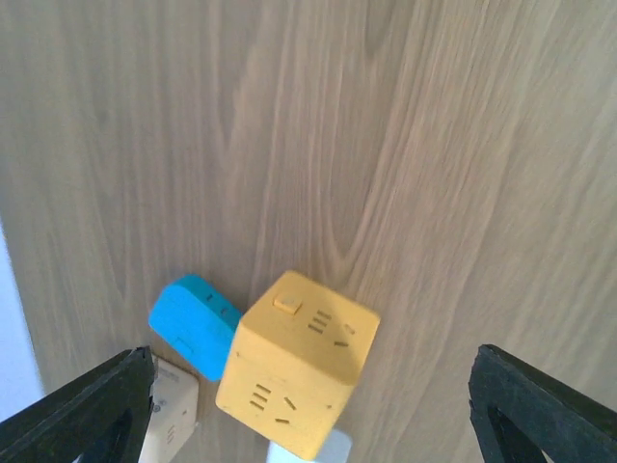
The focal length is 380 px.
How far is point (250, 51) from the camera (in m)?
0.184
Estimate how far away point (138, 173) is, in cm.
23.7
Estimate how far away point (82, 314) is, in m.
0.313
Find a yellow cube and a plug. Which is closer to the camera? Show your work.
Yellow cube: pixel (303, 341), depth ≈ 17.3 cm
Plug: pixel (191, 315), depth ≈ 24.0 cm
Depths: 17.3 < 24.0
Closer to the camera: yellow cube
